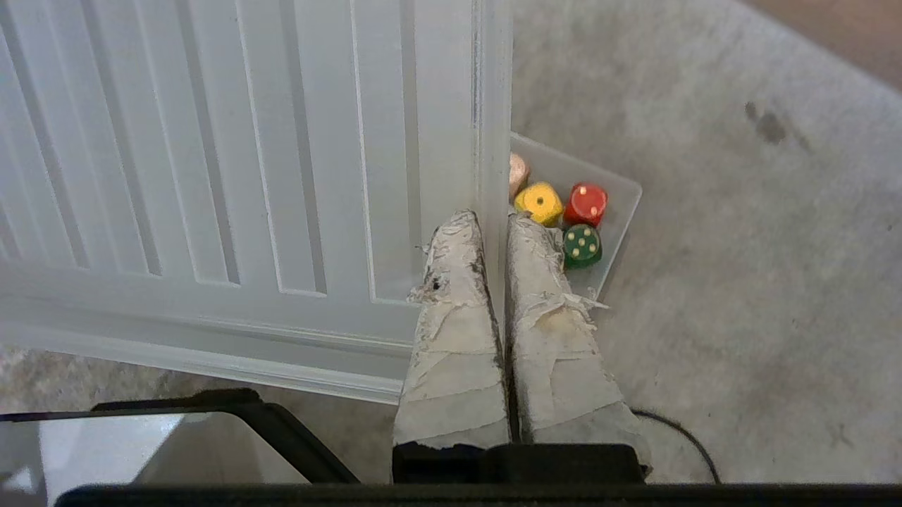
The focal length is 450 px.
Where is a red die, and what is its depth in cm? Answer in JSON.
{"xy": [586, 203], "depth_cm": 59.6}
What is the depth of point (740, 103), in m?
0.658
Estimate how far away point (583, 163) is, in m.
0.586
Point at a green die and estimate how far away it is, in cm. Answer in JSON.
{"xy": [582, 245], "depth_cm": 58.6}
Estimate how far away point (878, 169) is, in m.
0.625
